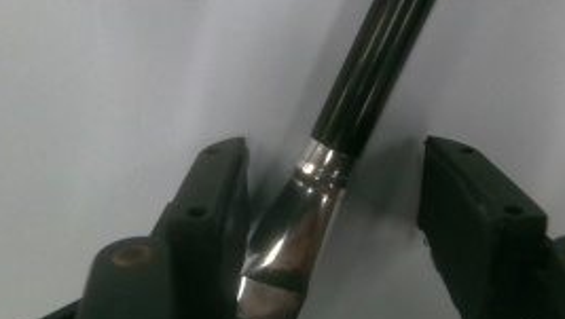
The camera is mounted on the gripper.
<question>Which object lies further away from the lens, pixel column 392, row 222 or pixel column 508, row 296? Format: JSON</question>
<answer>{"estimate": "pixel column 392, row 222"}</answer>
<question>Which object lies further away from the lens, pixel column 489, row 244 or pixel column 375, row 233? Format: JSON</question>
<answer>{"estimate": "pixel column 375, row 233"}</answer>
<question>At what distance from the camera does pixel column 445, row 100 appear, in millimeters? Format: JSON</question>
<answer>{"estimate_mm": 104}</answer>
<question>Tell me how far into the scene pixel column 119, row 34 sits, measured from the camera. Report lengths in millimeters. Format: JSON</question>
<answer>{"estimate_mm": 102}</answer>
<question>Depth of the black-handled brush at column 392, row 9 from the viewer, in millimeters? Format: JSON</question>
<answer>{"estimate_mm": 94}</answer>
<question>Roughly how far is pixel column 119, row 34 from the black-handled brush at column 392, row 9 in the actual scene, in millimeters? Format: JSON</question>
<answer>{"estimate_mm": 60}</answer>
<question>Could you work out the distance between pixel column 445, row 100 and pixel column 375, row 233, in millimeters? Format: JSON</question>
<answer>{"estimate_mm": 35}</answer>
